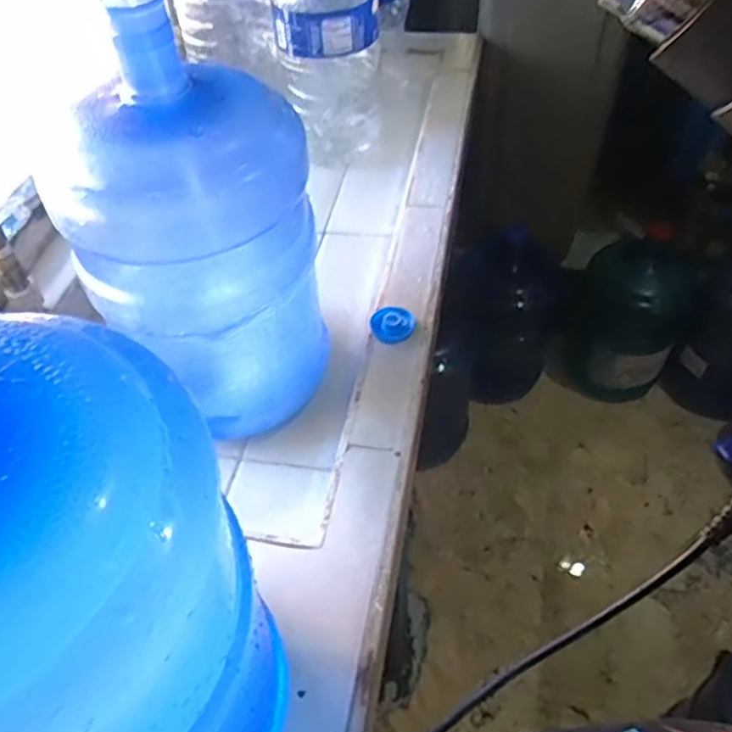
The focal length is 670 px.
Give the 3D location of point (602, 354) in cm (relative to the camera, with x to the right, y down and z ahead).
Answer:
(57.5, -2.7, 165.4)

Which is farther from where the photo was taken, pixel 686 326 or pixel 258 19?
pixel 686 326

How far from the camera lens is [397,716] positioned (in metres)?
1.282

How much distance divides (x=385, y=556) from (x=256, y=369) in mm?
244

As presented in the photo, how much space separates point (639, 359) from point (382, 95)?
900 mm

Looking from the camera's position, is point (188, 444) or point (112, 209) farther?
point (112, 209)

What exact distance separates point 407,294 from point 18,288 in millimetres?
488

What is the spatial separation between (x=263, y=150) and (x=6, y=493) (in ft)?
1.397

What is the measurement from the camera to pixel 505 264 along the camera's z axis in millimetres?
1486

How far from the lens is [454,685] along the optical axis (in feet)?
4.267

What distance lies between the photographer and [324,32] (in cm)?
96.5

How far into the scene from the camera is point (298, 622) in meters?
0.611

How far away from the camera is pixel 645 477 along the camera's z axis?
1659mm

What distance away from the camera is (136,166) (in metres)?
0.551

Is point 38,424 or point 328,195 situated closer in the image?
point 38,424

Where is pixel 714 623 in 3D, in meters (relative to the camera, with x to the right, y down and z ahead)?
(0.710, 0.525, 1.388)

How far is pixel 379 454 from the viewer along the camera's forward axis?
72.1 centimetres

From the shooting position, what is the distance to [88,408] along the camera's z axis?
299mm

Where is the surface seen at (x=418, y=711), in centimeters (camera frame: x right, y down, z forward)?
(9.9, 65.9, 128.2)

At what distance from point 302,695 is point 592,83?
1.119 metres

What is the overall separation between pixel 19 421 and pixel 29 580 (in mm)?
71

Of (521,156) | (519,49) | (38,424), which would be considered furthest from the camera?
(521,156)

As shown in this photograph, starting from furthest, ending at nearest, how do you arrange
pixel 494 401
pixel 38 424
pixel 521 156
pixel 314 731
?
pixel 494 401 → pixel 521 156 → pixel 314 731 → pixel 38 424
